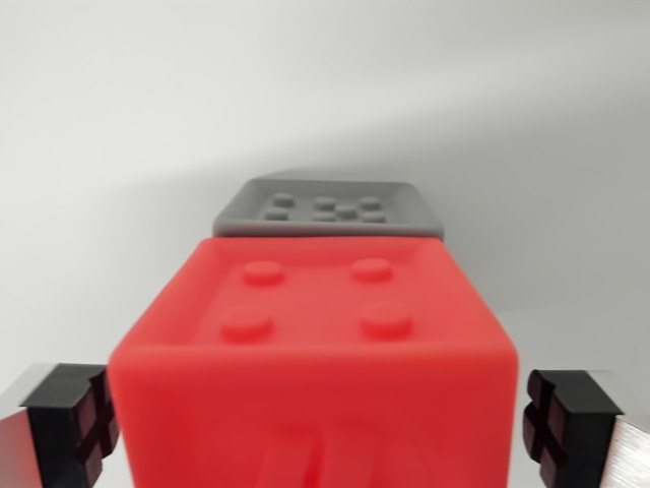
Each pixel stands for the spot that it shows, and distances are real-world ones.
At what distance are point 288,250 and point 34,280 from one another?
0.390 ft

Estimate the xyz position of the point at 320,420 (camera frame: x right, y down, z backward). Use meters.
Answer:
(-0.002, 0.024, -0.072)

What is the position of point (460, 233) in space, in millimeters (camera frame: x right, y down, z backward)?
(43, -4, -171)

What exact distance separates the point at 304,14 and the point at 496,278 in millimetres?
105

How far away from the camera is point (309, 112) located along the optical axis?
6.31 inches

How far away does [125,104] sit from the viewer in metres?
0.16

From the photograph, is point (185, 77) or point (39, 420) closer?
point (39, 420)

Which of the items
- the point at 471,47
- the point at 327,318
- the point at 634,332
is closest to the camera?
the point at 327,318

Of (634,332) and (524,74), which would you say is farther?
(634,332)

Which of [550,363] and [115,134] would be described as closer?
[115,134]

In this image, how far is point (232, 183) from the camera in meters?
0.17

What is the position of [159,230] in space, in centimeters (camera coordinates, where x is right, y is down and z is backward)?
(-5.7, -0.5, -17.1)

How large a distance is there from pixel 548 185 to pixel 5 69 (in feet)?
0.57

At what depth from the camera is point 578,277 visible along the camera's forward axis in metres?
0.18

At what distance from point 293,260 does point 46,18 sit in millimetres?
117

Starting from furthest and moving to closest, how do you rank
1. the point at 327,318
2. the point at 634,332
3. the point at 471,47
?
the point at 634,332
the point at 471,47
the point at 327,318

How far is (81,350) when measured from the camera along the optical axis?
0.18 metres

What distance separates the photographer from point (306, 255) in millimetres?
101

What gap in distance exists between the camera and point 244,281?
9.0cm

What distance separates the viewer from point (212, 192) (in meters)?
0.17

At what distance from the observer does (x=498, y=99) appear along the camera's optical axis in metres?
0.16

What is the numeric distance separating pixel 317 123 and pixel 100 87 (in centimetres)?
6.7

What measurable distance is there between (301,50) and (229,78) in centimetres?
2.4
